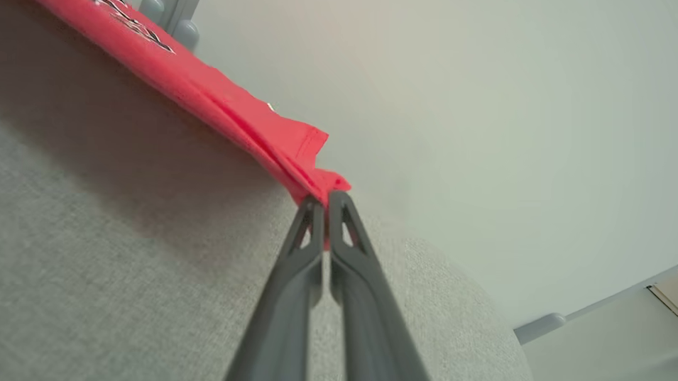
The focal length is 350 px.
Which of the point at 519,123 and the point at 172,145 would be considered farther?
the point at 519,123

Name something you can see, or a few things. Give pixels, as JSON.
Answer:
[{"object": "garment", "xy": [179, 72]}]

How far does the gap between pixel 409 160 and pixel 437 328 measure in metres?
0.41

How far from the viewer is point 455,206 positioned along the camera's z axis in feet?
2.21

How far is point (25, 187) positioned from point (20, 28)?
0.11 metres

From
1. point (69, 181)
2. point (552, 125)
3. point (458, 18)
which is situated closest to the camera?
point (69, 181)

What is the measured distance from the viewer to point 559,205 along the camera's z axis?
63.5 centimetres

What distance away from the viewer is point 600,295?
729 millimetres

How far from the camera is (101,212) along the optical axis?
14.9cm

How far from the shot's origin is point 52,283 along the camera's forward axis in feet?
0.40

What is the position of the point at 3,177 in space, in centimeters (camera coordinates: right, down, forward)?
(-13.6, -0.5, 12.9)

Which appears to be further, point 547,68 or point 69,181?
point 547,68

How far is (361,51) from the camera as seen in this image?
21.42 inches

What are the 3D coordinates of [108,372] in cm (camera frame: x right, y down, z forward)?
(-8.2, 6.5, 11.9)

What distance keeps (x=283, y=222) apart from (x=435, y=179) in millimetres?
477

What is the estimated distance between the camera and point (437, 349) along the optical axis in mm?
250

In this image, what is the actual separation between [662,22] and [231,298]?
0.62 metres

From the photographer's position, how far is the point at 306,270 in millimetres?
76
